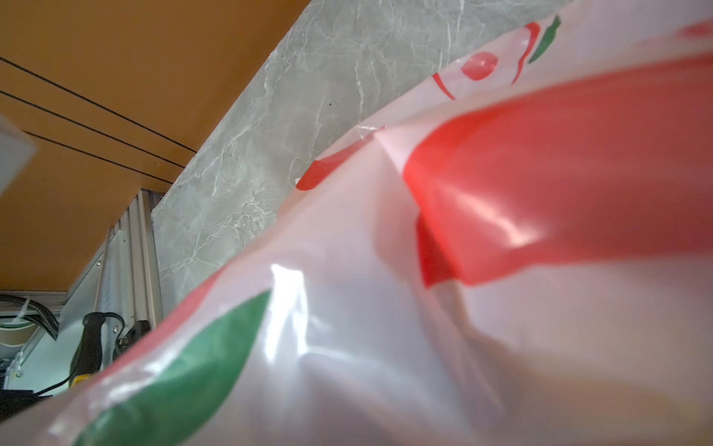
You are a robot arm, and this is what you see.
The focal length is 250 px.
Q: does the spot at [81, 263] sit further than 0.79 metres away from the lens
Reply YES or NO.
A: NO
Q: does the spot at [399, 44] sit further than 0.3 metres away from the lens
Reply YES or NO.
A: NO
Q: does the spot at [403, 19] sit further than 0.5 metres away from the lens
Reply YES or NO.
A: NO
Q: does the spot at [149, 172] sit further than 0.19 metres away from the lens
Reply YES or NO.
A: YES
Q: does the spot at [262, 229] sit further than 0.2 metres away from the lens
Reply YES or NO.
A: YES
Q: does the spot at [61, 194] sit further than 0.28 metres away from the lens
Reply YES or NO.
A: YES
